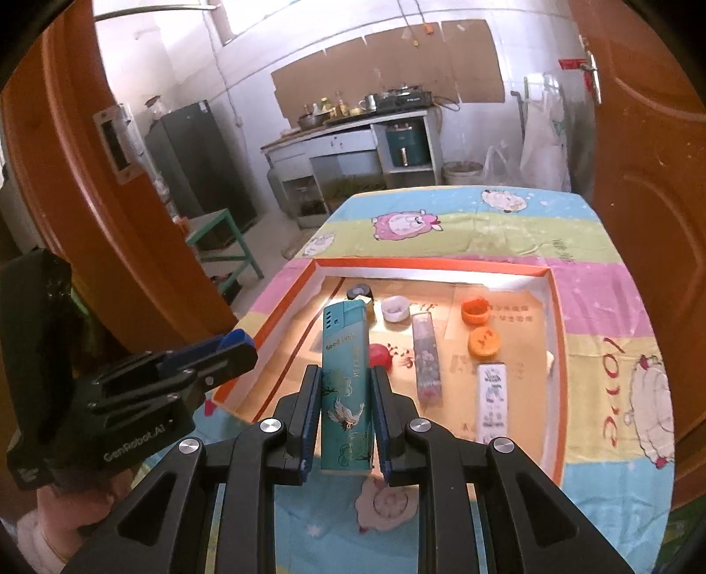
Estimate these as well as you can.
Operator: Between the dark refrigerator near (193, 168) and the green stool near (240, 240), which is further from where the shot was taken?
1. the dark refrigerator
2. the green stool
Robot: 1. the dark refrigerator
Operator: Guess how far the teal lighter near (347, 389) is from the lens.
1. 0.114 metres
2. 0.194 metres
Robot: 1. 0.114 metres
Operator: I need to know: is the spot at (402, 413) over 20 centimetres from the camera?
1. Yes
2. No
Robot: 2. No
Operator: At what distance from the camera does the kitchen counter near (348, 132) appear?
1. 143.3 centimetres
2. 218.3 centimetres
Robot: 1. 143.3 centimetres
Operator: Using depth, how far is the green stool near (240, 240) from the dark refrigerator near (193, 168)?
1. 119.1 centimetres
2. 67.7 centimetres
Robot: 1. 119.1 centimetres
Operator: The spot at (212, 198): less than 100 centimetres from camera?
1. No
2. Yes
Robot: 1. No
